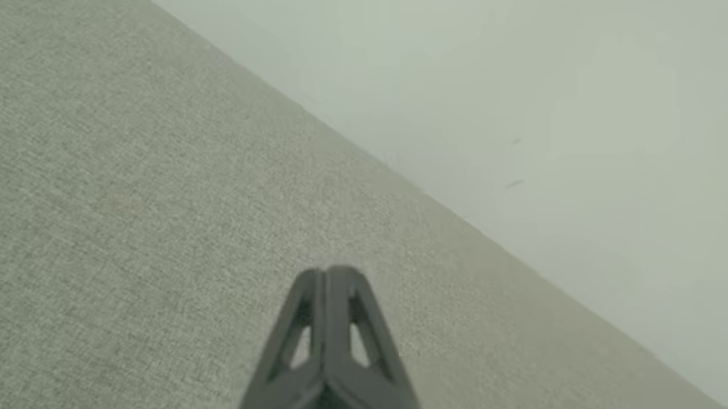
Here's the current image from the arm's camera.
With the spot at <451, 361> set to zero depth, the spot at <630, 297> sits at 17.2 in.
The camera sees the spot at <97, 30> at a depth of 13.1 in.
Of the spot at <276, 98> and the spot at <545, 155>, the lower depth value goes to the spot at <276, 98>.
Relative to the camera, the spot at <156, 334> sits at a depth of 8.1 in.
The spot at <457, 247> is at a depth of 17.0 in.
In the real scene, the spot at <97, 30> and the spot at <451, 361> are separated by 10.0 in, point to point.
